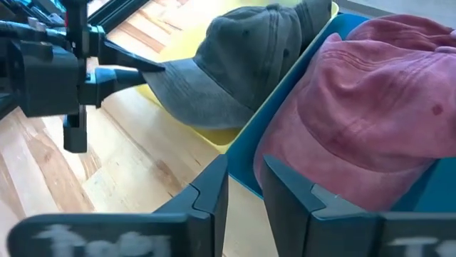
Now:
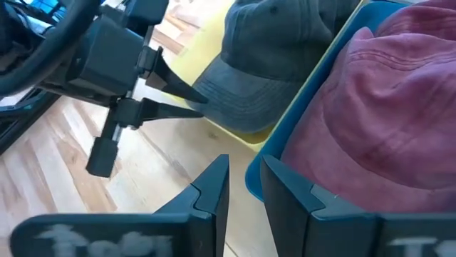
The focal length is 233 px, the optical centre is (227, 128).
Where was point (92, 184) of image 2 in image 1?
[67, 183]
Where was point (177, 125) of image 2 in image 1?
[160, 125]
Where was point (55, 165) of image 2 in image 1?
[25, 164]
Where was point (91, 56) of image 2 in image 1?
moved
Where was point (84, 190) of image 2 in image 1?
[57, 188]
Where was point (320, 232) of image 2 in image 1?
on the gripper
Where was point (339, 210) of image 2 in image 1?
on the gripper
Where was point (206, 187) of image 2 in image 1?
on the gripper
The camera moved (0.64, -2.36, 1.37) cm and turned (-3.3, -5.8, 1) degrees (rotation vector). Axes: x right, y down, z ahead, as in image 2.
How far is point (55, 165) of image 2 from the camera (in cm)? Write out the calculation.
Same point in image 1: (25, 164)
Lens distortion: small
With the camera's turn undone = (25, 164) rotated by (3.3, 5.8, -1) degrees = (65, 151)
Parallax in y = 151 - 165 = -14 px
Pixels from centre = 151 - 128 = 23 px
Depth = (focal length · move down - pixels from centre · move ahead) / parallax = (233 · (-2.36) - 23 · 1.37) / (-14) = (-549.88 - 31.51) / (-14) = -581.39 / (-14) = 41.5 cm
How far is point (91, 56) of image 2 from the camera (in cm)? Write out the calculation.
Same point in image 1: it moved, so can't triangulate
Depth ≈ 16.1 cm
